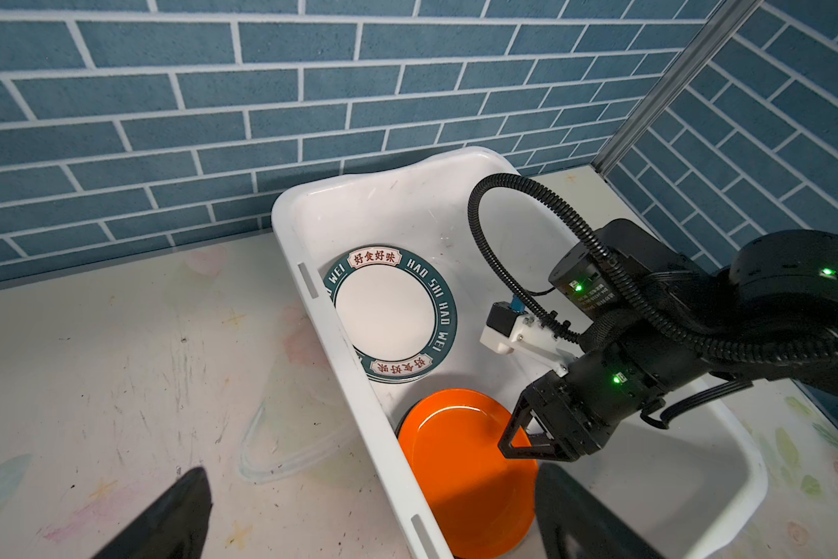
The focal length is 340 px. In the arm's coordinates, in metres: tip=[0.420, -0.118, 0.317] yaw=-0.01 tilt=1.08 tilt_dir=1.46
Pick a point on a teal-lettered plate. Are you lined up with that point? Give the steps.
Teal-lettered plate: at (391, 313)
Going straight down, the gripper lands at: (312, 522)
Offset right in the picture: about 0.083 m
Offset up in the picture: about 0.212 m
Picture right, in the arm's axes = (cos(yaw), sin(yaw)) = (cos(-0.01), sin(-0.01)) = (1.000, -0.010)
Picture up, in the arm's axes = (-sin(yaw), cos(yaw)) = (0.010, 1.000)
Move = offset right * picture right + offset up * picture up = 0.083 * (1.000, -0.010) + 0.212 * (0.010, 1.000) = (0.085, 0.211) m
Goal = tip + move = (0.420, -0.118) + (0.085, 0.211) = (0.505, 0.093) m
Distance to move = sqrt(0.085^2 + 0.211^2) = 0.227 m
Lined up (within 0.02 m)? 0.227 >= 0.02, so no
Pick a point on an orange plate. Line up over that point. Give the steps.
Orange plate: at (455, 456)
Going straight down, the gripper lands at: (312, 522)
Offset right in the picture: about 0.151 m
Offset up in the picture: about 0.055 m
Picture right, in the arm's axes = (cos(yaw), sin(yaw)) = (cos(-0.01), sin(-0.01)) = (1.000, -0.010)
Picture up, in the arm's axes = (-sin(yaw), cos(yaw)) = (0.010, 1.000)
Move = offset right * picture right + offset up * picture up = 0.151 * (1.000, -0.010) + 0.055 * (0.010, 1.000) = (0.152, 0.053) m
Goal = tip + move = (0.420, -0.118) + (0.152, 0.053) = (0.572, -0.065) m
Distance to move = sqrt(0.152^2 + 0.053^2) = 0.161 m
Lined up to begin with (within 0.02 m)? 0.161 >= 0.02, so no
